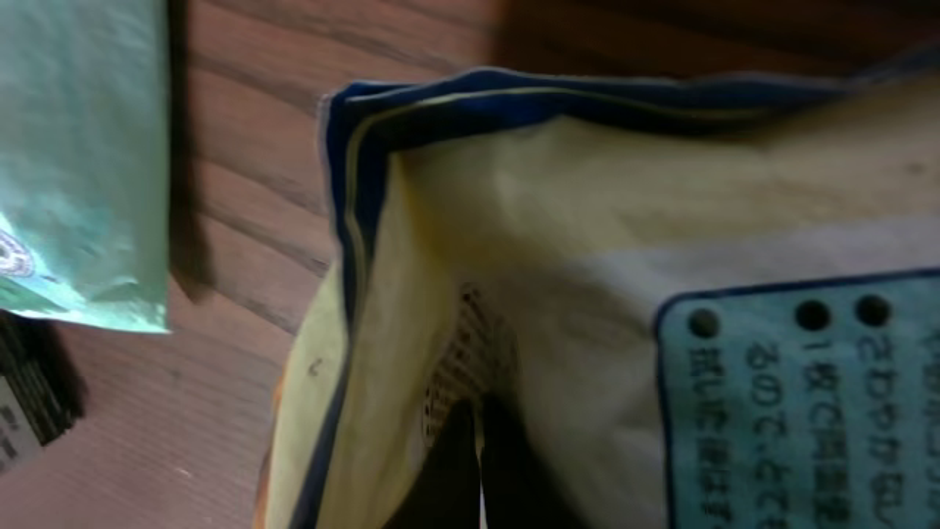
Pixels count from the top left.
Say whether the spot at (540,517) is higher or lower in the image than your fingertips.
Lower

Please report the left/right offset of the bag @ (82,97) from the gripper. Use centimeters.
6.2 cm to the left

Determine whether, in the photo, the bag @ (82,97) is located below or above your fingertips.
Above

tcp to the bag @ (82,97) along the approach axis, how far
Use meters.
Around 0.008 m

